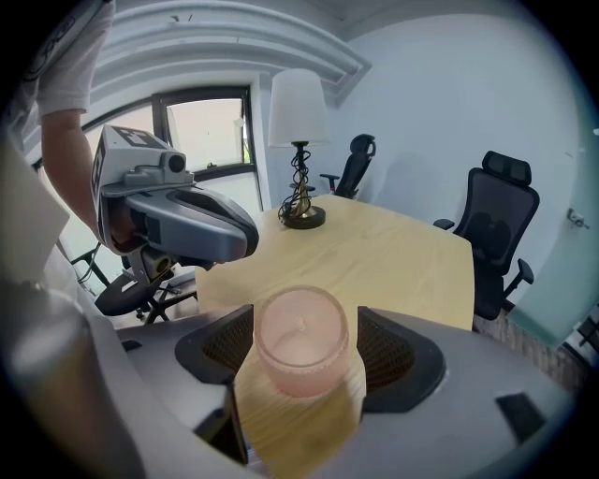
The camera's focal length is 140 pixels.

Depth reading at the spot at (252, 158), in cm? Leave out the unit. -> 137.9
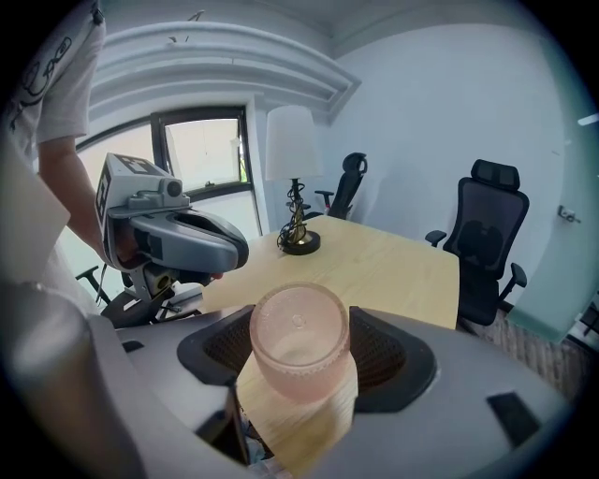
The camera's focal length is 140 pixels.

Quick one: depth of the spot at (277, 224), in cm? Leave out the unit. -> 156.1
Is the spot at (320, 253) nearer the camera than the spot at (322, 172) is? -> No.
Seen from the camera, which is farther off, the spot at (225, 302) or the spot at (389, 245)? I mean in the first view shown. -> spot at (389, 245)
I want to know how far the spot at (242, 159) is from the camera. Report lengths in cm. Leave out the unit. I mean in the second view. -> 141.5
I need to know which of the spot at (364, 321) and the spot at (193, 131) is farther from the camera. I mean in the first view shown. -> spot at (193, 131)
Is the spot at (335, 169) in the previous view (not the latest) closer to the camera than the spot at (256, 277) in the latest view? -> No.
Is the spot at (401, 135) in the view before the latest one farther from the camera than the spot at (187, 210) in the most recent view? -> Yes.
